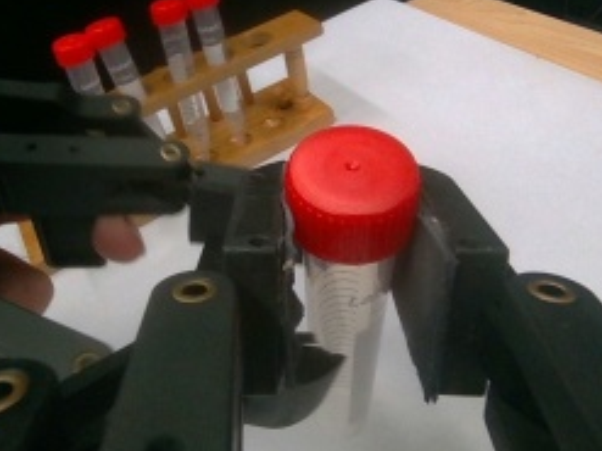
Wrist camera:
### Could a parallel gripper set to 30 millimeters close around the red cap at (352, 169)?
Yes.

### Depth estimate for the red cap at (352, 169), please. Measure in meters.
The distance from the camera to the red cap at (352, 169) is 0.071 meters.

